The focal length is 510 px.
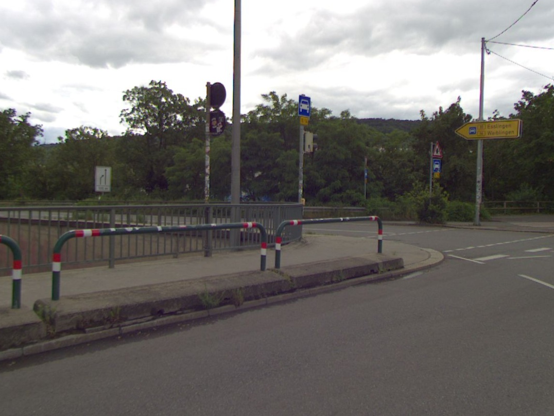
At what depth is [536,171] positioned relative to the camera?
3970 cm

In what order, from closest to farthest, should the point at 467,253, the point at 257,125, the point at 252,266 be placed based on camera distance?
1. the point at 252,266
2. the point at 467,253
3. the point at 257,125

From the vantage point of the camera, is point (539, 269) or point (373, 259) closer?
point (373, 259)

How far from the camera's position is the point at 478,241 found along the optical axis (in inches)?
619

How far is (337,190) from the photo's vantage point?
3790 centimetres

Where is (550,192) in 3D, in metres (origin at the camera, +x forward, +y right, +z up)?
(36.61, 19.15, 1.10)

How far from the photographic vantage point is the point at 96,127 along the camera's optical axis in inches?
2176

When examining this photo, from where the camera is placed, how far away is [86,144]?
174ft

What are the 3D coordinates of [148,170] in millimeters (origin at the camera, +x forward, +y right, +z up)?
(47916, -12268, 3381)

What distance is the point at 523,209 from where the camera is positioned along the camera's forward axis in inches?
1401

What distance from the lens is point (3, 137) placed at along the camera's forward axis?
6127 cm

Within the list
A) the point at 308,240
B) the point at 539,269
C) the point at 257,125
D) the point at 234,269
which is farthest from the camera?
the point at 257,125

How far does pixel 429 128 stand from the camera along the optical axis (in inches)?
1460

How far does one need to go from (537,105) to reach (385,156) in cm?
1100

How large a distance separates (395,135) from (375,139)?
5.32 feet

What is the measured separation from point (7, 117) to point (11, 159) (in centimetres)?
495

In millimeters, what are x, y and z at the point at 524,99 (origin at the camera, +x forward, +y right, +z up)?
(38629, 18474, 7823)

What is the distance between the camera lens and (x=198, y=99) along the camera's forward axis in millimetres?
50843

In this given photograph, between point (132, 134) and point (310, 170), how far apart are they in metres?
20.3

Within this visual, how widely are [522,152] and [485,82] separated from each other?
27.3 feet

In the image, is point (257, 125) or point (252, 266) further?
point (257, 125)

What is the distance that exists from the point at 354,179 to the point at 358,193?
3.19 m

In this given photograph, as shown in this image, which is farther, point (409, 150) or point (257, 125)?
point (257, 125)
